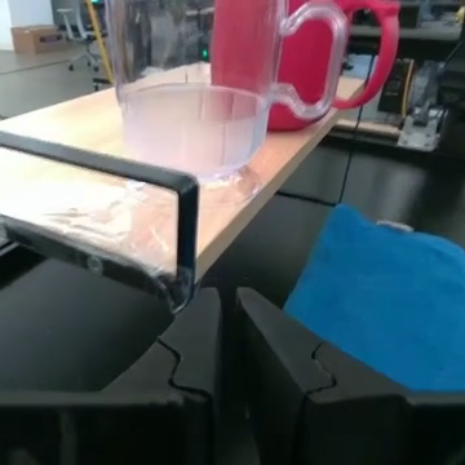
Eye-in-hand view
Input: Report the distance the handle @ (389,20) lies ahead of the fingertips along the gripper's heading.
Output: The forward distance from the fingertips along the approach axis to the handle @ (389,20) is 14.8 cm.
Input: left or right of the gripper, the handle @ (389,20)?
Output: Relative to the gripper, the handle @ (389,20) is on the right.
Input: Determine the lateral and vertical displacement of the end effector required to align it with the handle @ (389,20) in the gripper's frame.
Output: Aligning the claw with the handle @ (389,20) in the gripper frame takes 9.4 cm to the right and 8.8 cm up.
